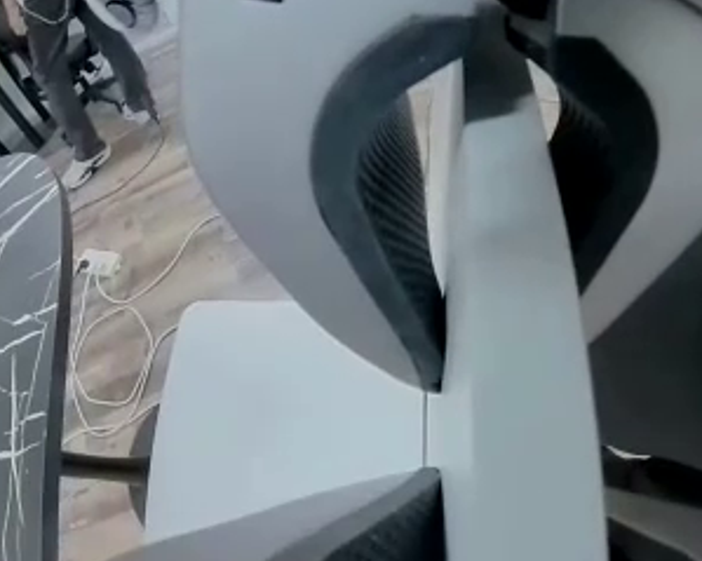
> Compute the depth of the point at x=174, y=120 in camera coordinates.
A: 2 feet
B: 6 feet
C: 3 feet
B
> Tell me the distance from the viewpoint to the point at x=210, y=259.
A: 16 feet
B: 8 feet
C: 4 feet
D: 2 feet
C
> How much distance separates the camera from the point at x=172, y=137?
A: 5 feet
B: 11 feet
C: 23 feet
A
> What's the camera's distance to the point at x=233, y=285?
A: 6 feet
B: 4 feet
B
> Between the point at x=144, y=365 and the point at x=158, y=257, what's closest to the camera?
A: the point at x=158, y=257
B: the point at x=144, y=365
B
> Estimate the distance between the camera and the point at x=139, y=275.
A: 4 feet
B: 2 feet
A
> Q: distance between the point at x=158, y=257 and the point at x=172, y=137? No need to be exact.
2 feet.
